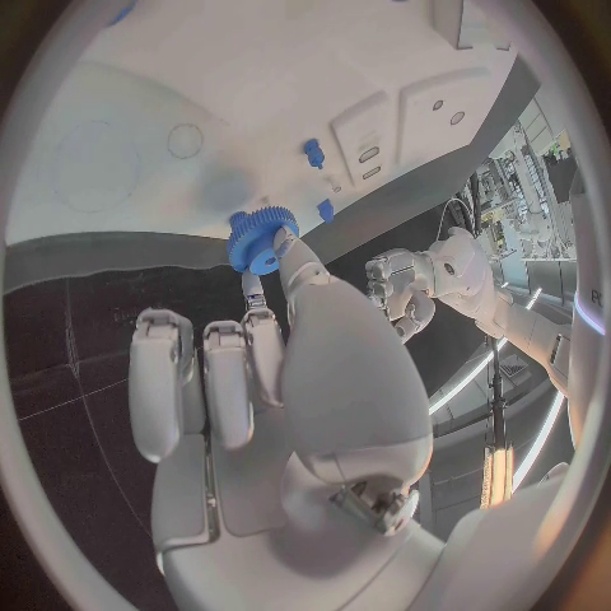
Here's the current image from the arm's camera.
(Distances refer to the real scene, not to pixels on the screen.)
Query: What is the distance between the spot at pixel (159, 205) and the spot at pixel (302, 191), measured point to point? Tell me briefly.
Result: approx 154mm
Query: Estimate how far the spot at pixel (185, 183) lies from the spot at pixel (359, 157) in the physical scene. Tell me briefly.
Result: Estimated: 169mm.
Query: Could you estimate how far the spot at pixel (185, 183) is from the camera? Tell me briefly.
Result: Somewhere near 104mm.
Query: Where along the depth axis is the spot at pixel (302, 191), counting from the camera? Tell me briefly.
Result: Maybe 192mm.
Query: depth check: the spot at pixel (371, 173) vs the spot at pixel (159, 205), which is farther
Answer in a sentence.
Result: My answer is the spot at pixel (371, 173).
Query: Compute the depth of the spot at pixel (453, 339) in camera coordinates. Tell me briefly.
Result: 1064mm from the camera.
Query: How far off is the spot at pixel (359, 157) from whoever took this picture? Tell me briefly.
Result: Depth: 152mm.
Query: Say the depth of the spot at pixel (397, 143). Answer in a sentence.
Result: I'd say 144mm.
